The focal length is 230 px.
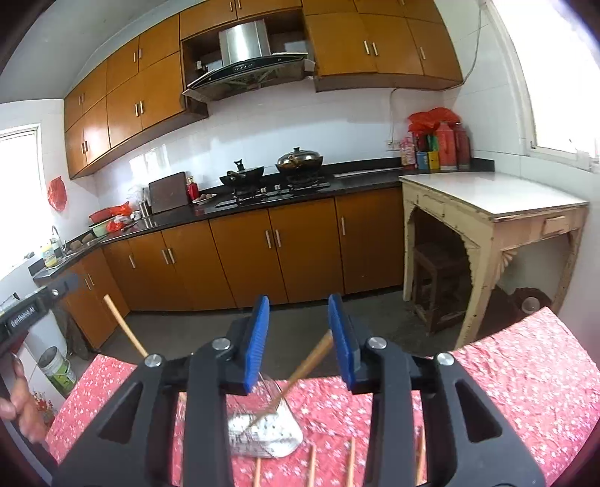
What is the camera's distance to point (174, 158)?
65.82 inches

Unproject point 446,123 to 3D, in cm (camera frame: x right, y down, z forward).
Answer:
(103.3, -85.7, 121.3)

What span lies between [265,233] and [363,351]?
4.144 ft

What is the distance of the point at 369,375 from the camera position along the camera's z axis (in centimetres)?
6.5

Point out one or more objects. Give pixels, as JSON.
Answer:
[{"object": "chopsticks", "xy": [311, 465]}]

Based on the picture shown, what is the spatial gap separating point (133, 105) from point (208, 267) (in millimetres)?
1389

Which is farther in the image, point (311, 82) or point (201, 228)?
point (311, 82)

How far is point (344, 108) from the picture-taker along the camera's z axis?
1517 mm

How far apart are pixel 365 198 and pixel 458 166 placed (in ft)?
2.727

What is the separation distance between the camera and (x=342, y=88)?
1413 millimetres

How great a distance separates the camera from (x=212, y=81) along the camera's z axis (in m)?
1.089

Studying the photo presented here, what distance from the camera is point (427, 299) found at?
1.208 m

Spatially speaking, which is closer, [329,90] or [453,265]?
[453,265]

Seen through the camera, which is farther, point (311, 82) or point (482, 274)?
point (311, 82)

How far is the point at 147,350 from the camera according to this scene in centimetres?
122.5

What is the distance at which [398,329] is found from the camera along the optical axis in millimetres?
1147

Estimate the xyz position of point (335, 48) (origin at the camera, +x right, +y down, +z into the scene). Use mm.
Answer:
(229, -1229, 1039)

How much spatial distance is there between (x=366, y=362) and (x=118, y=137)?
206.0 centimetres
